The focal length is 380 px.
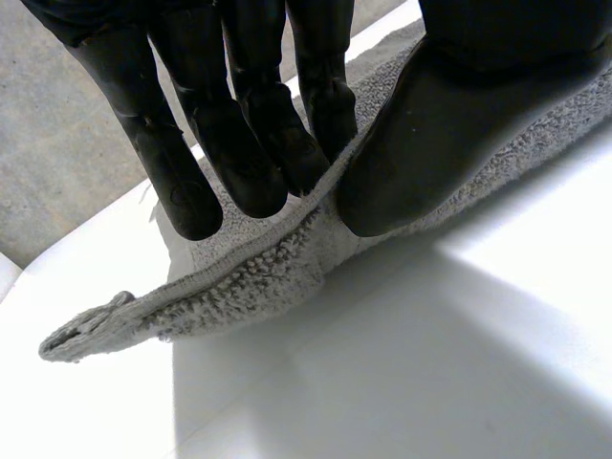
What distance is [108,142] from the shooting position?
571 mm

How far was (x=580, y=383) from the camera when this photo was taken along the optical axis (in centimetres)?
12.3

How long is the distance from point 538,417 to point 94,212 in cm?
63.4

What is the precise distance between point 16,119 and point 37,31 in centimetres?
12.1

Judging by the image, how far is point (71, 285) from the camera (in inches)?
15.84

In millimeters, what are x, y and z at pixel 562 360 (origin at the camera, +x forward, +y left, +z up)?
(130, -90, -45)

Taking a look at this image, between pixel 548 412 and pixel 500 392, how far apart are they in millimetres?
15

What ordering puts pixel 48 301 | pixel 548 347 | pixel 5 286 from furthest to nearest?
pixel 5 286
pixel 48 301
pixel 548 347

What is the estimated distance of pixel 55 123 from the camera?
1.762 feet

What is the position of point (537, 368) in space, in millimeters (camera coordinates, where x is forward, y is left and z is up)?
(131, -82, -48)

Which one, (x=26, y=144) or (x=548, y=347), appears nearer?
(x=548, y=347)

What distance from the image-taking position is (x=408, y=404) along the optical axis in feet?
0.462

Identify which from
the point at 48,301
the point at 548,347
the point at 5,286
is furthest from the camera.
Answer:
the point at 5,286

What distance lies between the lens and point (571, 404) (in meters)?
0.120

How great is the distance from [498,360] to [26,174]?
642 millimetres

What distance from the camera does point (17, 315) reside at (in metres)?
0.410

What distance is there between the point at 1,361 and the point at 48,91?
1.249ft

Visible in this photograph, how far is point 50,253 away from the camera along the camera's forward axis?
0.548 meters

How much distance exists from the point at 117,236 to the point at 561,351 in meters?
0.459

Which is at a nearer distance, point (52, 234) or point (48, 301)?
point (48, 301)

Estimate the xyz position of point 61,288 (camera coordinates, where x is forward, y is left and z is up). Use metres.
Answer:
(0.409, 0.270, -0.061)

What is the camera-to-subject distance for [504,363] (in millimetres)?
137
